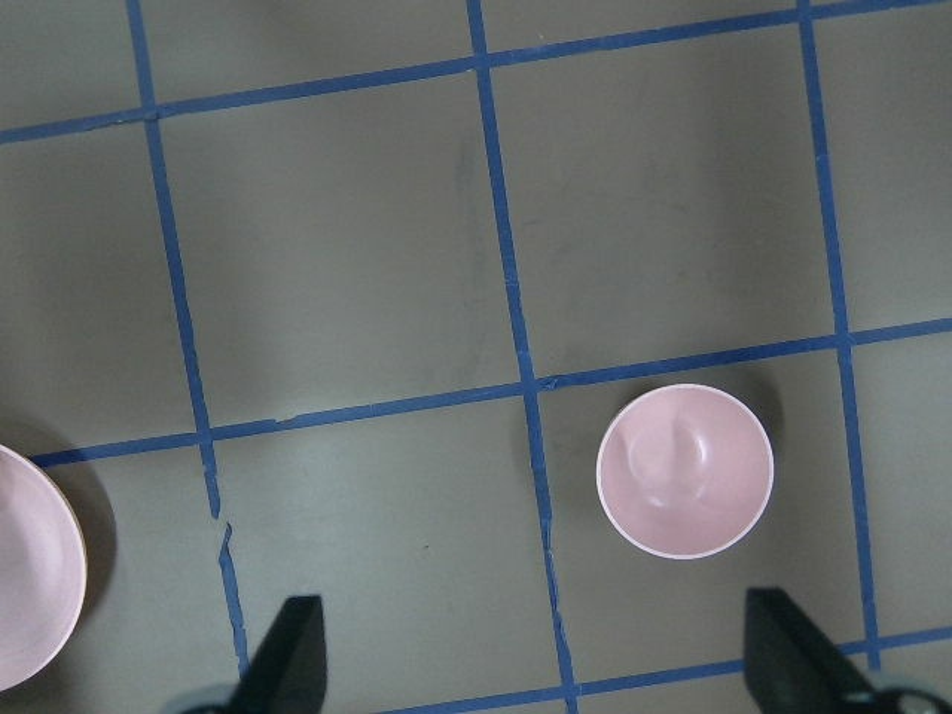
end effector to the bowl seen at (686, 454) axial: 0.352 metres
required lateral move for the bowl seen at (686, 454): Right
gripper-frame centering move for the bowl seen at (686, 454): 0.139 metres to the right; 0.050 metres down
